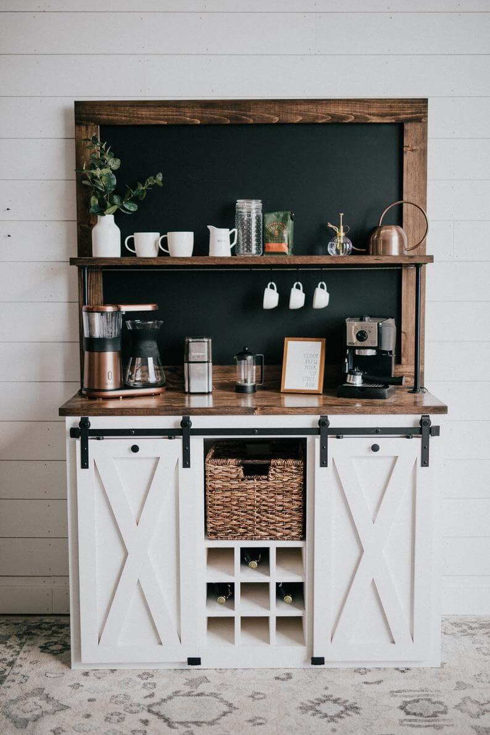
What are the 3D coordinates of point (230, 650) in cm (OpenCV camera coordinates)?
(-5, 105, 251)

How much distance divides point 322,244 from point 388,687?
1.75 m

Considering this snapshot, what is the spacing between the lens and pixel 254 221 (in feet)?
9.16

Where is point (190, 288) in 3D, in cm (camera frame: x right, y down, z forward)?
(-24, -34, 293)

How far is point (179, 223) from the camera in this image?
2904 millimetres

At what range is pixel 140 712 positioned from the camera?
7.45ft

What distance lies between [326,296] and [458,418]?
32.1 inches

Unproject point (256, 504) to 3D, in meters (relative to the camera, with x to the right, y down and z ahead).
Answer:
(0.04, 0.51, 2.51)

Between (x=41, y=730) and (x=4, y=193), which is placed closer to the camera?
(x=41, y=730)

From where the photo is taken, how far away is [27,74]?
284 centimetres

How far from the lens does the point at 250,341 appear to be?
295 centimetres

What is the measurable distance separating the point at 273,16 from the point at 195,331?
4.44 feet

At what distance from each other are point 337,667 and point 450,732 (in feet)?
1.58

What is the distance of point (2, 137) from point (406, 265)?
5.91 ft

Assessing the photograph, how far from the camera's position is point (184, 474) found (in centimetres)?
244

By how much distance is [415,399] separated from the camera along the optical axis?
2545mm

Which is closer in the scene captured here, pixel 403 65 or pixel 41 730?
pixel 41 730

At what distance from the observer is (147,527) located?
2.44 m

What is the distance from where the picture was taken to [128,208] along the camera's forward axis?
9.09 feet

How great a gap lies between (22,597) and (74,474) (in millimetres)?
930

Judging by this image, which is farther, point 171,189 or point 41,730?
point 171,189
